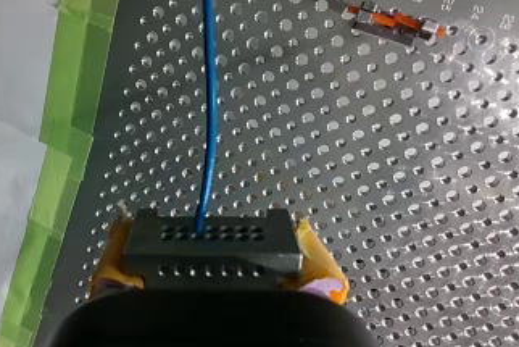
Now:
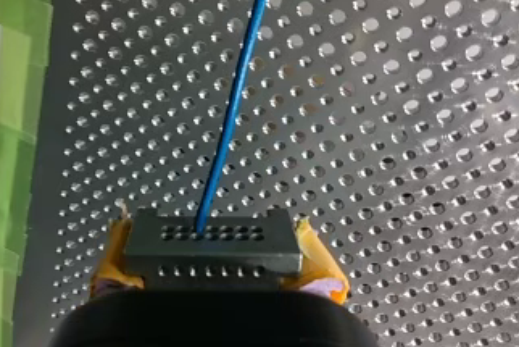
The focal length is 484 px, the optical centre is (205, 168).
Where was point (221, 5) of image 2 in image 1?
[228, 151]
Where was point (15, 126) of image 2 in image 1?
[47, 225]
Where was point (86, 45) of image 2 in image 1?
[117, 169]
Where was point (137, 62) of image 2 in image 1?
[157, 185]
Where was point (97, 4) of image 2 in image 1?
[130, 140]
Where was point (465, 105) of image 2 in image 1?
[409, 242]
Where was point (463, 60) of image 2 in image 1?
[407, 210]
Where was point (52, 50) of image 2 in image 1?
[88, 169]
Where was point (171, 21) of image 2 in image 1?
[188, 159]
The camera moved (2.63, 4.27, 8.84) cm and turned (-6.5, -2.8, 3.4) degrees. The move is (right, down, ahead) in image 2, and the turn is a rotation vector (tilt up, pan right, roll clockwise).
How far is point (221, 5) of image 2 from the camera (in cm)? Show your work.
Same point in image 1: (228, 151)
Lens distortion: small
Without the rotation = (228, 151) rotated by (6.5, 2.8, -3.4) degrees = (249, 93)
Parallax in y = 93 - 5 = 88 px
Pixels from centre = 93 - 168 = -75 px
Depth = (focal length * move down - pixels from centre * move ahead) / parallax = (484 * 4.27 - (-75) * 8.84) / 88 = (2066.68 - (-663)) / 88 = 2729.68 / 88 = 31.0 cm
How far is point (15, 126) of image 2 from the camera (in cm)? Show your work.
Same point in image 1: (47, 225)
Lens distortion: small
Without the rotation = (47, 225) rotated by (6.5, 2.8, -3.4) degrees = (76, 178)
Parallax in x = 76 - 15 = 61 px
Pixels from centre = 76 - 205 = -129 px
Depth = (focal length * move right - pixels from centre * move ahead) / parallax = (484 * 2.63 - (-129) * 8.84) / 61 = (1272.92 - (-1140.36)) / 61 = 2413.28 / 61 = 39.6 cm
